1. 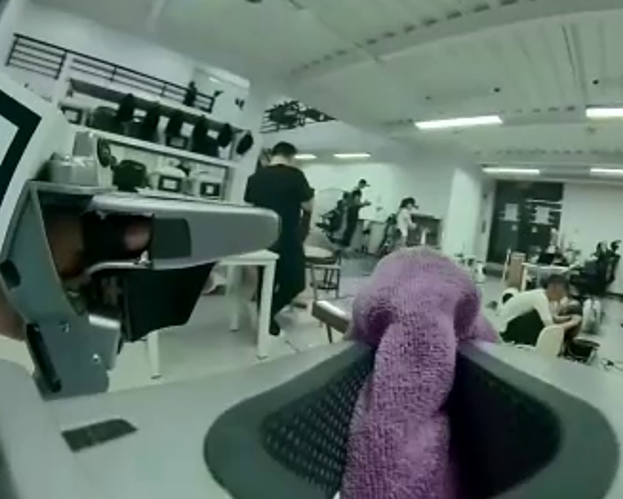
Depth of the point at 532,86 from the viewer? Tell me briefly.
7.4 ft from the camera.
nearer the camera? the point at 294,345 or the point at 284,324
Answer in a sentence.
The point at 294,345 is in front.
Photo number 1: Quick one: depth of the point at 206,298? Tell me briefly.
Roughly 10.7 ft.
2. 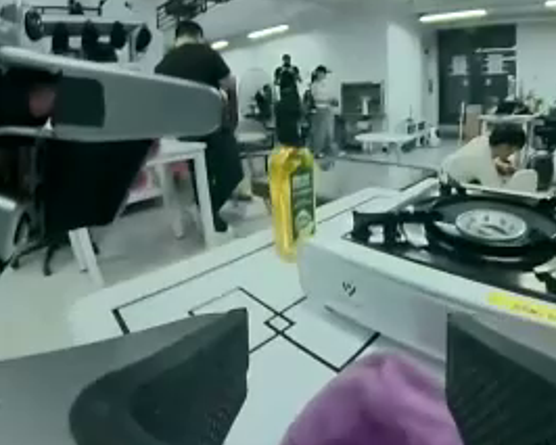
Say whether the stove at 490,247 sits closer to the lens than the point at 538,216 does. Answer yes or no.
yes
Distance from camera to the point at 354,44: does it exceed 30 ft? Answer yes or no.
no
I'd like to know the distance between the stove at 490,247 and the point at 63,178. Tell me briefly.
About 1.0 ft.
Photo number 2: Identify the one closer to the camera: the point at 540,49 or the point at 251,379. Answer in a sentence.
That would be the point at 251,379.
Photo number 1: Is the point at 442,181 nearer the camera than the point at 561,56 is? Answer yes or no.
no
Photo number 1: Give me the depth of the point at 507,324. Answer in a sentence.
Its depth is about 7.2 ft.
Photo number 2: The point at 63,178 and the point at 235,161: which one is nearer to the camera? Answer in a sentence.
The point at 63,178 is the nearer one.
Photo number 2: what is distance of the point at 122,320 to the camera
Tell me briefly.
1.1 ft.
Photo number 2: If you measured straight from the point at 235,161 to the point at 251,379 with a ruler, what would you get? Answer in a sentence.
It comes to 6.7 ft.
